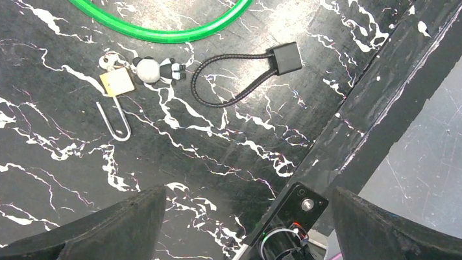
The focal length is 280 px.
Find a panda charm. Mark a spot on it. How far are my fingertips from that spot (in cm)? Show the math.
Where the fingertips would meet: pixel (246, 191), depth ≈ 14.9 cm
Panda charm: pixel (167, 71), depth ≈ 31.9 cm
Forward = object depth − fingertip depth = 31.9 − 14.9 = 17.0 cm
Right of the fingertips ≈ -9.3 cm
Down from the fingertips ≈ -11.7 cm
Total distance = √(forward² + right² + down²) = √(17.0² + (-9.3)² + (-11.7)²) = 22.6 cm
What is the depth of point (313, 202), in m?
0.446
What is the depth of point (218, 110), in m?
0.360
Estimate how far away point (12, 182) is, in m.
0.330
